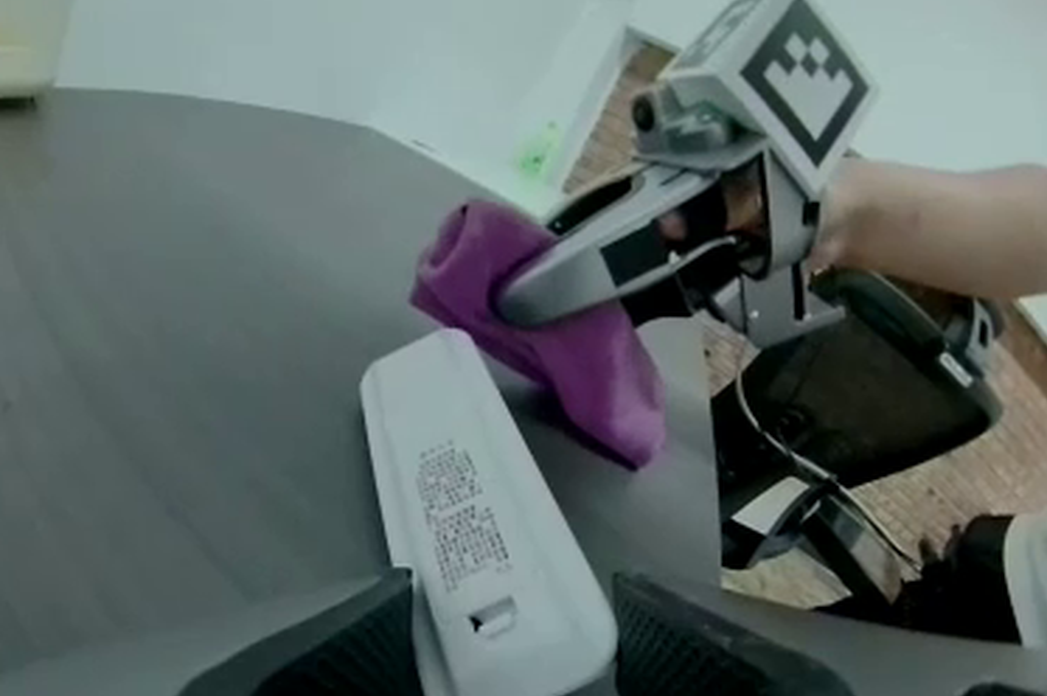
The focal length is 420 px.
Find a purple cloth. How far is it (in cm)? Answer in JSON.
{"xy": [588, 360], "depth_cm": 20.1}
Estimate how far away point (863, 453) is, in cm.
74.0
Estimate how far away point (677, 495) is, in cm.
22.2
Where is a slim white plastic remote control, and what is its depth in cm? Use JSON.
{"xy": [512, 607], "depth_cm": 9.0}
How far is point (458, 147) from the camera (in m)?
1.180
